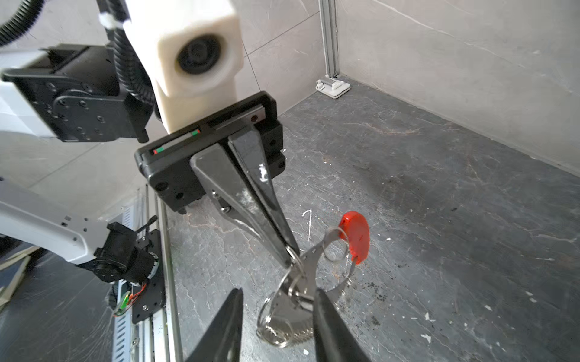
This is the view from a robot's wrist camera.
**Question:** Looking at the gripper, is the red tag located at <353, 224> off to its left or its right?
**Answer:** The side of the gripper that the red tag located at <353, 224> is on is the right.

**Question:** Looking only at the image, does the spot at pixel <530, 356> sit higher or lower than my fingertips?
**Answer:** The spot at pixel <530, 356> is lower in the image.

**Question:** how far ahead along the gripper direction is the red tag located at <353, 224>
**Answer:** Counting only the direction the gripper points, the red tag located at <353, 224> is ahead of the jaw tips by 2.8 in.

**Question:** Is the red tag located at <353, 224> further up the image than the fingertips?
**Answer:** Yes.

